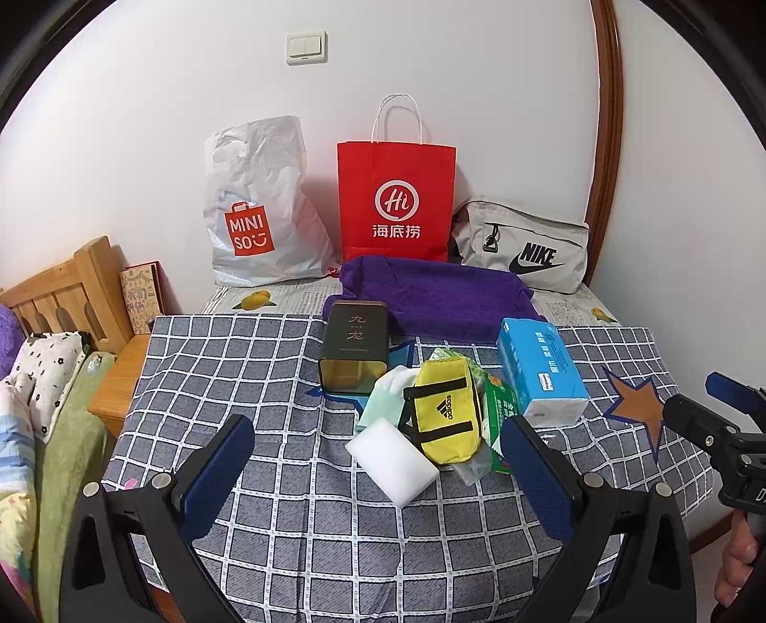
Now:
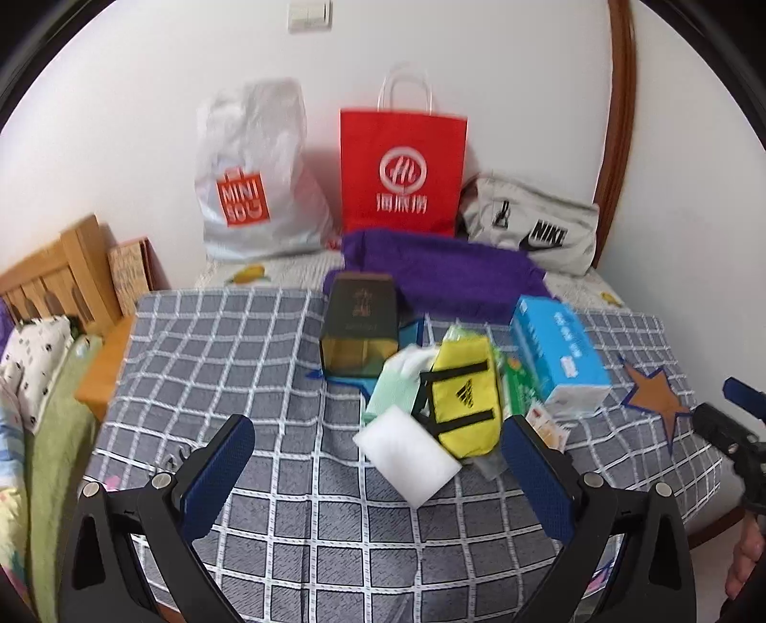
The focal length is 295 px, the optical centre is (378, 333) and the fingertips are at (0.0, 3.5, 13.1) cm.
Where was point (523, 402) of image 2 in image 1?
[501, 415]
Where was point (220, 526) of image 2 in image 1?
[228, 522]
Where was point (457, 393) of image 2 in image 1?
[437, 407]
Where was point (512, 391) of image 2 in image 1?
[491, 405]
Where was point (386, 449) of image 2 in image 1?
[374, 456]
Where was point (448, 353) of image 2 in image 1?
[429, 372]
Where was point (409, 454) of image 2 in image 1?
[395, 461]
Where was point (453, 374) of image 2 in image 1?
[434, 390]
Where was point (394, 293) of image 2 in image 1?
[386, 318]
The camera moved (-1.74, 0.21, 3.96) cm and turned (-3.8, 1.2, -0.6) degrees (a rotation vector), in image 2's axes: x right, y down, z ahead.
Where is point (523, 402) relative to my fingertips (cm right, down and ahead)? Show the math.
In image 1: (501, 415)
Lens distortion: too large to triangulate
Estimated depth ≈ 26.4 cm
Right of the camera ≈ 14.5 cm
Down from the camera ≈ 6.9 cm
From the fingertips = (right, down, depth) - fingertips = (14.5, 6.9, 26.4) - (0.0, 3.5, 13.1) = (14.5, 3.4, 13.3) cm
Between the fingers? no
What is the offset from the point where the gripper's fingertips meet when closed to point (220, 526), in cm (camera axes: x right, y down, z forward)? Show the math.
In image 1: (228, 522)
Lens distortion: large, but it mostly cancels out here
With the camera's turn undone = (228, 522) rotated by (3.8, -1.2, 0.6) degrees = (224, 496)
Disparity in y = 496 - 526 = -30 px
Pixels from centre = 496 - 333 = 163 px
Depth = (focal length * move down - pixels from centre * move ahead) / disparity = (295 * 0.21 - 163 * 3.96) / (-30) = (61.95 - 645.48) / (-30) = -583.53 / (-30) = 19.5 cm
Right of the camera ≈ -14.2 cm
Down from the camera ≈ 17.5 cm
From the fingertips = (right, down, depth) - fingertips = (-14.2, 17.5, 19.5) - (0.0, 3.5, 13.1) = (-14.2, 14.0, 6.4) cm
Between the fingers? no
